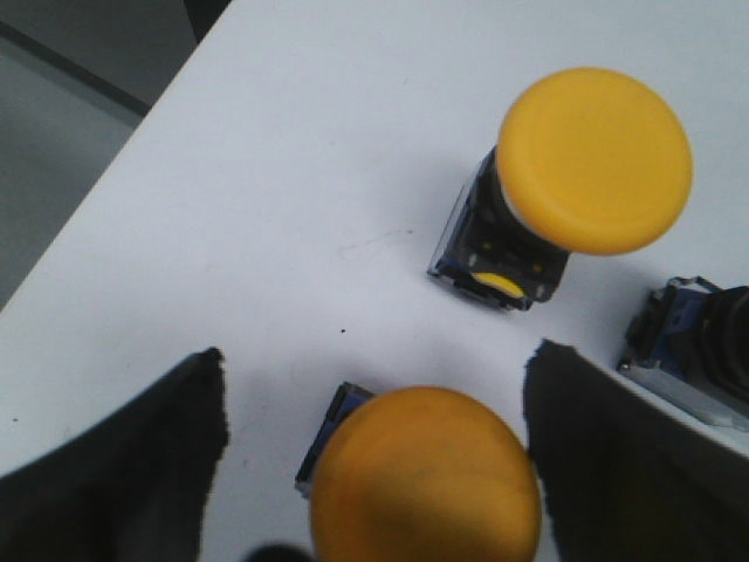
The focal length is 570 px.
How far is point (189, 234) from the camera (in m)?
0.175
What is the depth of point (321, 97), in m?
0.190
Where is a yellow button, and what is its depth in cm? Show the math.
Pixel: (593, 157)
Endpoints: (496, 160), (691, 160)
Size in the image = 691 - 496 = 195 px
Physical size ~ 3.8 cm
Distance = focal length * physical size / size in the image = 570 * 3.8 / 195 = 11.1 cm
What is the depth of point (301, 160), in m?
0.184
